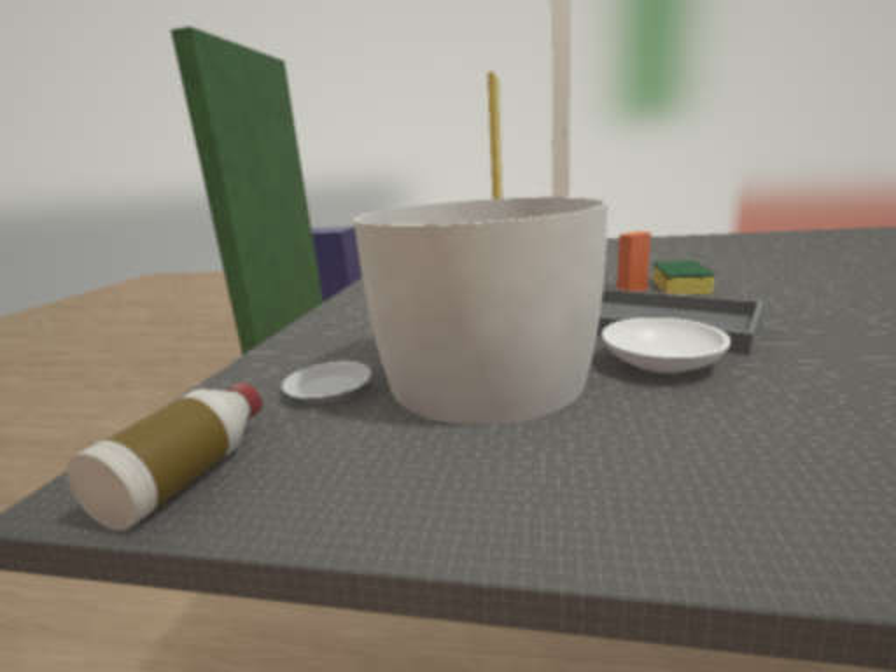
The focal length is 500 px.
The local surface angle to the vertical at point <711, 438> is 90 degrees.
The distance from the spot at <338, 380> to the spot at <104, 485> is 0.23 meters.
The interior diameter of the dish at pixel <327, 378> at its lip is 0.08 meters.
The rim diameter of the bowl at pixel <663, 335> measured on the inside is 0.10 meters.
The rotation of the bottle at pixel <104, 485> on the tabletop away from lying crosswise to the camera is 71 degrees.
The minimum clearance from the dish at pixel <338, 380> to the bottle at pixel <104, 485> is 0.04 meters.
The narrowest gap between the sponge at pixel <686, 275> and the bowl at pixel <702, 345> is 0.21 meters.
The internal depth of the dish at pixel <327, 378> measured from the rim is 0.01 meters.
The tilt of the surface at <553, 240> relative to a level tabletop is 90 degrees.
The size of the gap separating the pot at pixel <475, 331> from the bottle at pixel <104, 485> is 0.11 meters.
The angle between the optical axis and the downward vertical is 71 degrees.
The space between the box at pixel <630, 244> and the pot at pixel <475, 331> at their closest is 0.24 meters.
